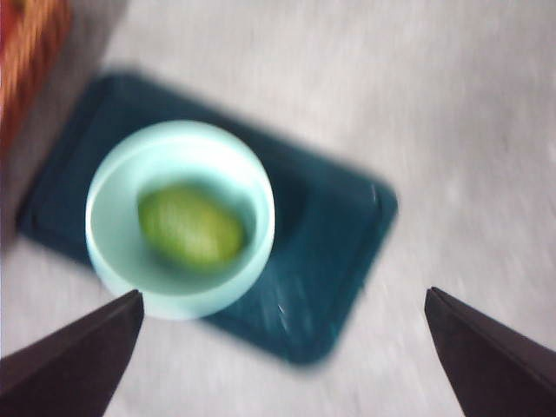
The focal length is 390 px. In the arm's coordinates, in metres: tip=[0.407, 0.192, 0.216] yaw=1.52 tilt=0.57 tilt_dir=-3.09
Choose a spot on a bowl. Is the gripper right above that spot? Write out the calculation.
Bowl: at (118, 182)
Spot straight below the gripper: (298, 291)
Gap right in the picture ≈ -0.115 m
Gap up in the picture ≈ 0.067 m
Picture right, in the arm's axes = (cos(yaw), sin(yaw)) = (cos(1.52), sin(1.52)) = (0.051, 0.999)
Picture up, in the arm's axes = (-sin(yaw), cos(yaw)) = (-0.999, 0.051)
Move = gap right * picture right + gap up * picture up = -0.115 * (0.051, 0.999) + 0.067 * (-0.999, 0.051) = (-0.073, -0.111) m
New position = tip + move = (0.407, 0.192) + (-0.073, -0.111) = (0.334, 0.081) m
Length of the move = sqrt((-0.073)^2 + (-0.111)^2) = 0.133 m
Lined up (within 0.02 m)? 0.133 >= 0.02, so no
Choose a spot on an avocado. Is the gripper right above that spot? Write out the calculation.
Avocado: at (191, 228)
Spot straight below the gripper: (298, 291)
Gap right in the picture ≈ -0.069 m
Gap up in the picture ≈ 0.040 m
Picture right, in the arm's axes = (cos(yaw), sin(yaw)) = (cos(1.52), sin(1.52)) = (0.051, 0.999)
Picture up, in the arm's axes = (-sin(yaw), cos(yaw)) = (-0.999, 0.051)
Move = gap right * picture right + gap up * picture up = -0.069 * (0.051, 0.999) + 0.040 * (-0.999, 0.051) = (-0.043, -0.067) m
New position = tip + move = (0.407, 0.192) + (-0.043, -0.067) = (0.364, 0.125) m
Length of the move = sqrt((-0.043)^2 + (-0.067)^2) = 0.080 m
Lined up (within 0.02 m)? 0.080 >= 0.02, so no
